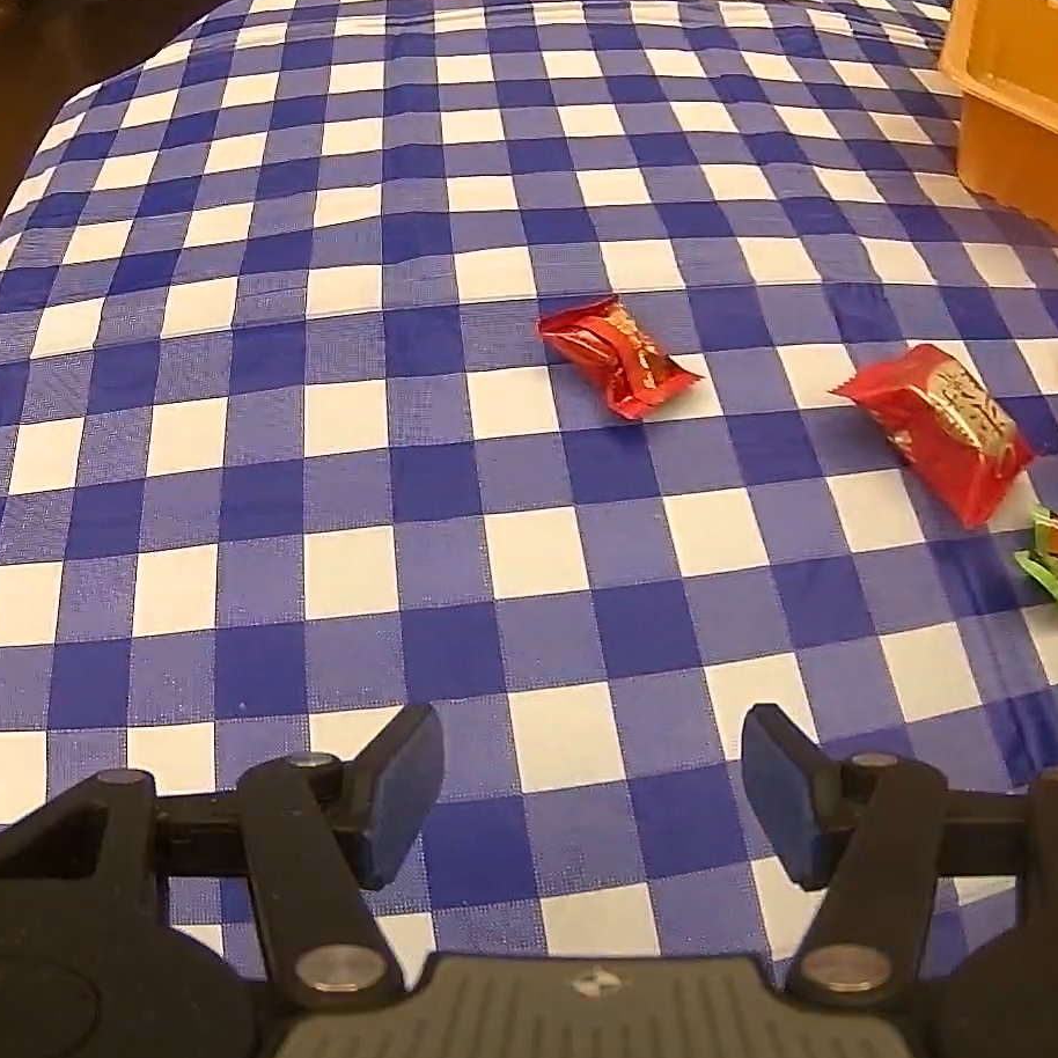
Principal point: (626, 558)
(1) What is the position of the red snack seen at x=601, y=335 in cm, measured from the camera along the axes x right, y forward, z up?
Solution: [0.2, 27.7, 5.7]
